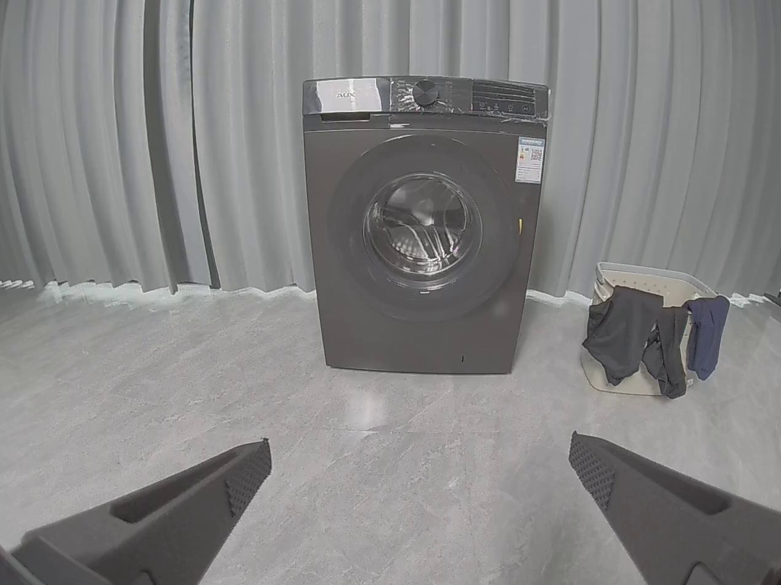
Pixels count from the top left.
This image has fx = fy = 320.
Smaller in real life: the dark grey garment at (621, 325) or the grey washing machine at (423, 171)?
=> The dark grey garment
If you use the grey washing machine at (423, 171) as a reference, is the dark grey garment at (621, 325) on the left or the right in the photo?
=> Right
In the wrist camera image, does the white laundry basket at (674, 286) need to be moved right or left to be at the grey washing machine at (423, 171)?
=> Left
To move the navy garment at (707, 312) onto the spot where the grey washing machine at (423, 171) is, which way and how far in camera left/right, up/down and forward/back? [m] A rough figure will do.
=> 0.77 metres to the left / 0.35 metres up / 0.07 metres forward
